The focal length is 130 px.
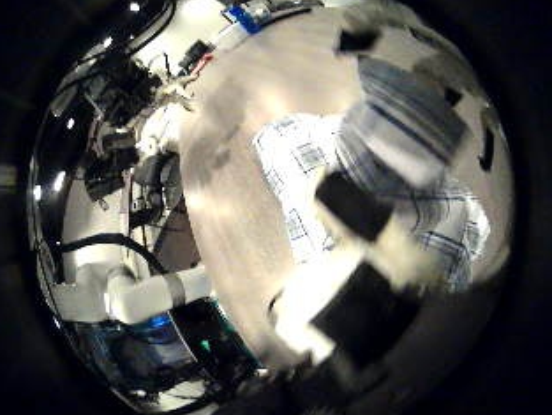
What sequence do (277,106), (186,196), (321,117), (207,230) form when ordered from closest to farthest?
1. (321,117)
2. (277,106)
3. (207,230)
4. (186,196)

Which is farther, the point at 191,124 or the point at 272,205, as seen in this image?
the point at 191,124

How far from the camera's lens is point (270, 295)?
0.628ft

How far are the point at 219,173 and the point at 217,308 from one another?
438 millimetres

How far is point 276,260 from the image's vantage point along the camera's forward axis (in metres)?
0.192

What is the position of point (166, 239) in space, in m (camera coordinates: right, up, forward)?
(-2.140, -0.638, 2.084)

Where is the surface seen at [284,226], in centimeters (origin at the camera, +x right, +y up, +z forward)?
(1.3, -2.8, 18.9)

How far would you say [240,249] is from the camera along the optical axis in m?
0.224

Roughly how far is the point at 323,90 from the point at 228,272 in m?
0.374

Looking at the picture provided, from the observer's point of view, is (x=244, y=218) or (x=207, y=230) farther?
(x=207, y=230)

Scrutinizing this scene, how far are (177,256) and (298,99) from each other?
2.579 meters

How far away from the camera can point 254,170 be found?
221mm

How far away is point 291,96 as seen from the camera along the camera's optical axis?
197 millimetres

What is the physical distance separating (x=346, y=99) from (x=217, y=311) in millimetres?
650

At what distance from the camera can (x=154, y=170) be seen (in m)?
0.981

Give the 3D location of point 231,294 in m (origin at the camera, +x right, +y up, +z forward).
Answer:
(-0.087, -0.174, 0.229)

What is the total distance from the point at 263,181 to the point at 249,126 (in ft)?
0.413

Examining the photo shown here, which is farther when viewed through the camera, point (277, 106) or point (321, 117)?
point (277, 106)

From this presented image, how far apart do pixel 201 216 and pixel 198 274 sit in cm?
18.2

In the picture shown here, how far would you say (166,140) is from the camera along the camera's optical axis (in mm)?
998

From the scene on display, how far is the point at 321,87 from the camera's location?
172 millimetres

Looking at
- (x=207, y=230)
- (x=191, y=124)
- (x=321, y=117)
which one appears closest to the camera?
(x=321, y=117)

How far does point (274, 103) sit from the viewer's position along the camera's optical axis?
21.4cm
